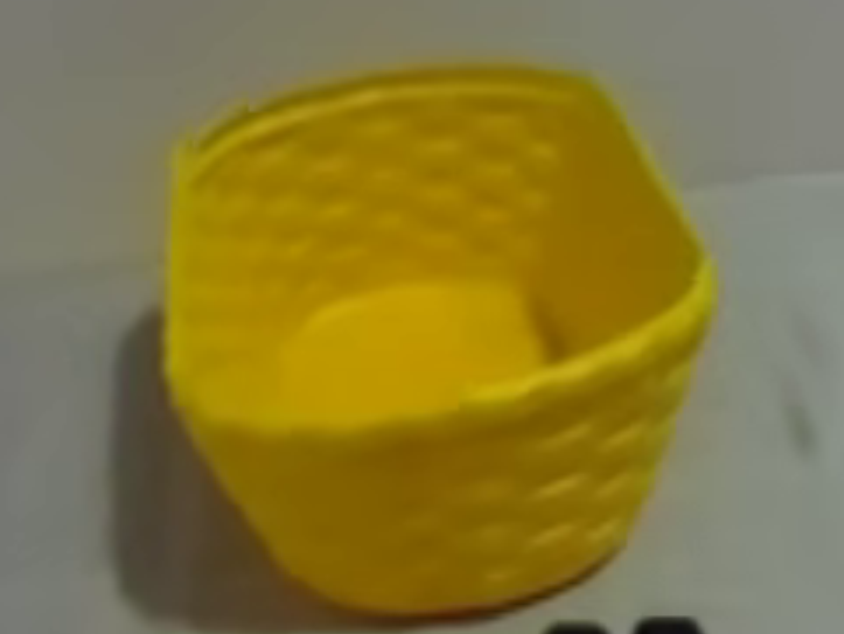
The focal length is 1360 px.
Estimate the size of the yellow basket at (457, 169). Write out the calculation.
Physical size ≈ 18.2 cm
Edge pixels: (165, 354), (704, 330)
Size in pixels = √((704 − 165)² + (354 − 330)²) = 540 px
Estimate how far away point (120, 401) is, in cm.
60.3
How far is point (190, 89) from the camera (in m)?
0.644
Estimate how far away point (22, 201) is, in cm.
65.8
